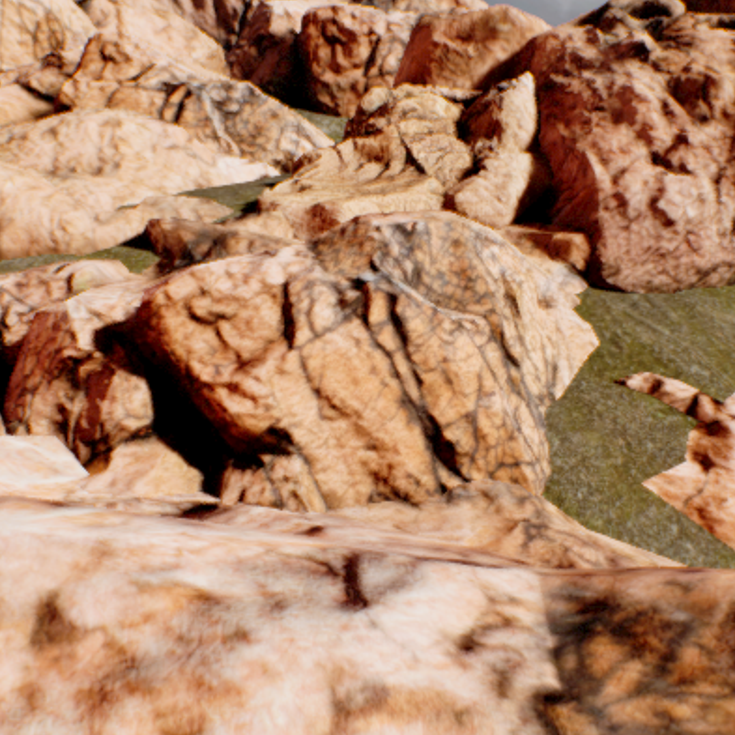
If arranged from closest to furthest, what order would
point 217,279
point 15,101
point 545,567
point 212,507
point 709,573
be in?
1. point 709,573
2. point 545,567
3. point 212,507
4. point 217,279
5. point 15,101

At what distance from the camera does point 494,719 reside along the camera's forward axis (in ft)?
9.39

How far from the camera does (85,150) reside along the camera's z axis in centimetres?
1443

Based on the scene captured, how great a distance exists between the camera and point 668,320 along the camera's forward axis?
37.0 ft

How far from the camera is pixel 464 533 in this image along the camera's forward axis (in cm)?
724

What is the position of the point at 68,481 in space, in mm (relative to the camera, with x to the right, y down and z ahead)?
(-3567, 1385, 7506)

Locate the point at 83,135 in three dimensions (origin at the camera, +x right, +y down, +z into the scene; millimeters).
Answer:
(-6508, -5350, 14633)

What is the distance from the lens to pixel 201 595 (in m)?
3.09

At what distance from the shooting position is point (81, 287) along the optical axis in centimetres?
1042

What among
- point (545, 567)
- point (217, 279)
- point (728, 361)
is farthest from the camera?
point (728, 361)

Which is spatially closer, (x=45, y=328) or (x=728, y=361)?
(x=45, y=328)

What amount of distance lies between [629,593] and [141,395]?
6.60 metres

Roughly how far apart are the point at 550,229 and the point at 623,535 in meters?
7.07

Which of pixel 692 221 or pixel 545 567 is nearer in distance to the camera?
pixel 545 567

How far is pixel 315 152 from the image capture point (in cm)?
1467

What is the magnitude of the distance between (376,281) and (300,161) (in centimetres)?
770

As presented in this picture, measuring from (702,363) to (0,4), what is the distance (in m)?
47.3

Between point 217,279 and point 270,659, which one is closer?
point 270,659

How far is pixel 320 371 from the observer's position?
7.91 metres

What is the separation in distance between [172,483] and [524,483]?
4815mm

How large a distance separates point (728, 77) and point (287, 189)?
10.1 m

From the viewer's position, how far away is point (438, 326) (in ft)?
27.3

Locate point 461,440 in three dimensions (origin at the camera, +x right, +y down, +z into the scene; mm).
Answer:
(1344, 1037, 8343)
